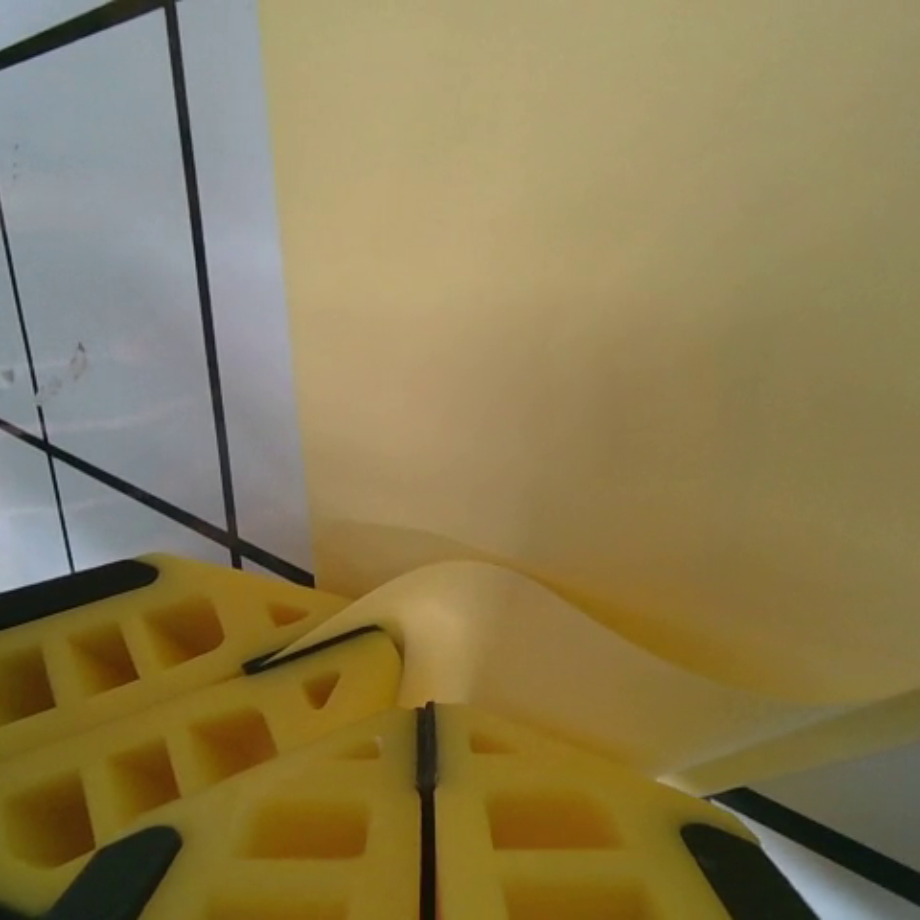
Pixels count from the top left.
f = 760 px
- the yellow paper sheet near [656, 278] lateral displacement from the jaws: right by 0.9 inches
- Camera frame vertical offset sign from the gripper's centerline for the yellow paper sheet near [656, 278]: up
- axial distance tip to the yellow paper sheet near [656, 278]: 0.4 inches
